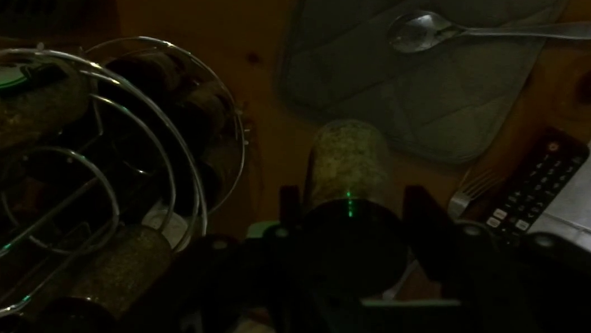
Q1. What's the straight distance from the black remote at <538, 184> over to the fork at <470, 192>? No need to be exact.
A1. 6 cm or so.

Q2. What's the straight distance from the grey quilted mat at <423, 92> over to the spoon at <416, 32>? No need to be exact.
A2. 5 cm or so.

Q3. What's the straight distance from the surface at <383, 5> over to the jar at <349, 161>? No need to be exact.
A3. 23 cm or so.

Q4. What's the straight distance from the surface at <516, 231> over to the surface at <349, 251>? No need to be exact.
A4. 33 cm or so.

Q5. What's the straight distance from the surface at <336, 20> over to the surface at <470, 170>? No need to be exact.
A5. 20 cm or so.

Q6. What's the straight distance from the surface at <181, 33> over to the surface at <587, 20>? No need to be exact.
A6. 35 cm or so.

